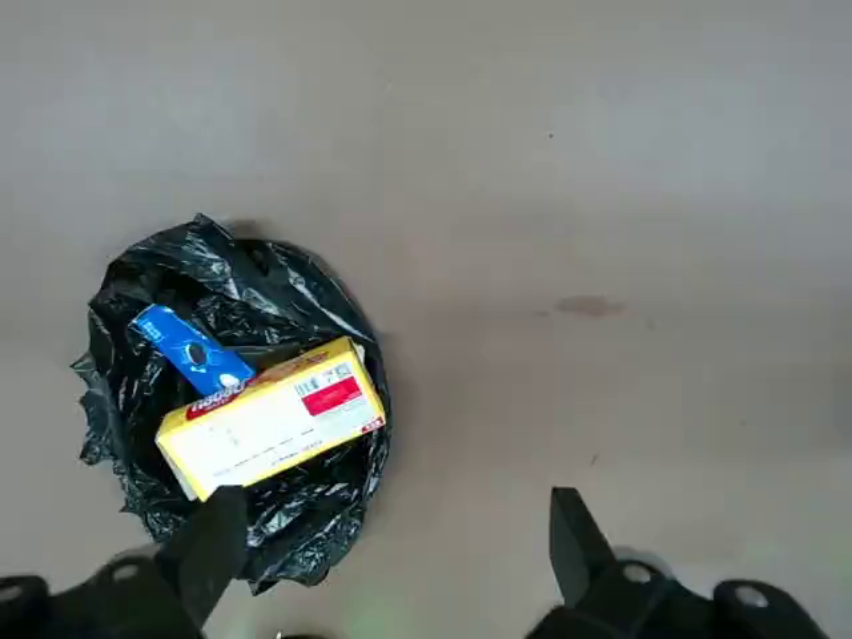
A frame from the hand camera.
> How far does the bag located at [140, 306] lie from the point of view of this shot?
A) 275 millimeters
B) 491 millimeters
B
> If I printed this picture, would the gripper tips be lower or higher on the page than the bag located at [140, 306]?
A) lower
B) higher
A
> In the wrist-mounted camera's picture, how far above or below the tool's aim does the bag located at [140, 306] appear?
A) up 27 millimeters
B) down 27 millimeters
A
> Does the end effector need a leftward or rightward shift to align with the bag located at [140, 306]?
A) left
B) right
A
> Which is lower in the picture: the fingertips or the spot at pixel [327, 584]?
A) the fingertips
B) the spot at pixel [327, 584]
B
